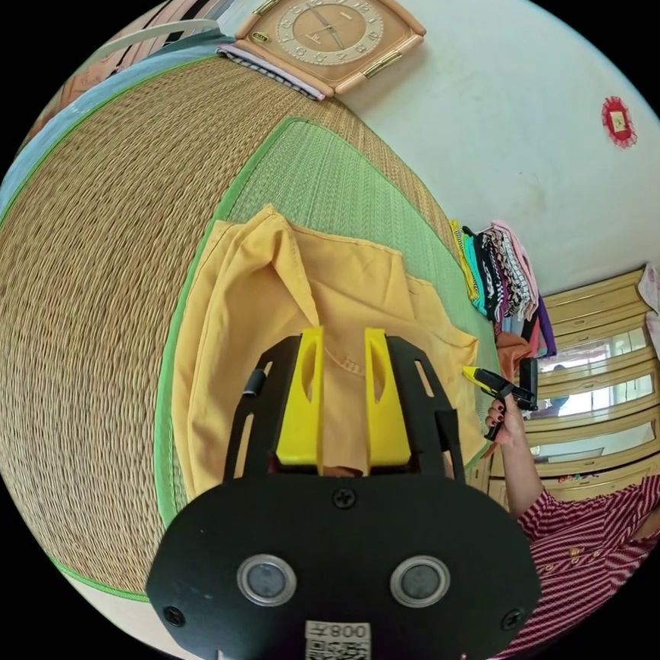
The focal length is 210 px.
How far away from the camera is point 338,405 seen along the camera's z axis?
0.919 feet

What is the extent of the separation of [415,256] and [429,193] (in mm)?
681

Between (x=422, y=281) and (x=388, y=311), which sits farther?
(x=422, y=281)

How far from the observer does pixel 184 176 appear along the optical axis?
0.208 meters

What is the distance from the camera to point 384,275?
1.232 feet

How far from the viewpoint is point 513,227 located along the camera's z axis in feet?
3.297

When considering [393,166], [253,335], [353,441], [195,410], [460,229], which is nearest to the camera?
[195,410]

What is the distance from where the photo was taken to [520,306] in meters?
0.842

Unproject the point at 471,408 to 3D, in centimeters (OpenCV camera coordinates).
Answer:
(48.2, 26.8, 59.8)

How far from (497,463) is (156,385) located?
280.0 cm

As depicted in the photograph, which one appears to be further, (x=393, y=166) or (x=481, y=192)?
(x=481, y=192)

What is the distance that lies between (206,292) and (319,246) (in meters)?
0.185

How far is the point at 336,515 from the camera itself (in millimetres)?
41

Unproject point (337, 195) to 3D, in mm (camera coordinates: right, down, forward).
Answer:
(13, -295, 414)

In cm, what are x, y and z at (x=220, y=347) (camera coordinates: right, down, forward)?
(-9.9, 1.5, 17.8)

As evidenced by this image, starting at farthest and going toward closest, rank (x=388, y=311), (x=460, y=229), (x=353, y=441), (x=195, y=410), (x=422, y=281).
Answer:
(x=460, y=229) → (x=422, y=281) → (x=388, y=311) → (x=353, y=441) → (x=195, y=410)

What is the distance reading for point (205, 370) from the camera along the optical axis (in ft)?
0.544

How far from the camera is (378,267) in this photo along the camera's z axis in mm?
374

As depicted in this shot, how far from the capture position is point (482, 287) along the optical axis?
963 mm

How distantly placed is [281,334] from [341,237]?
0.203m

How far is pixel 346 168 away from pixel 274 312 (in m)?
0.473

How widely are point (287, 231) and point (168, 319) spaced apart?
159mm

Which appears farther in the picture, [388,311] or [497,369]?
[497,369]
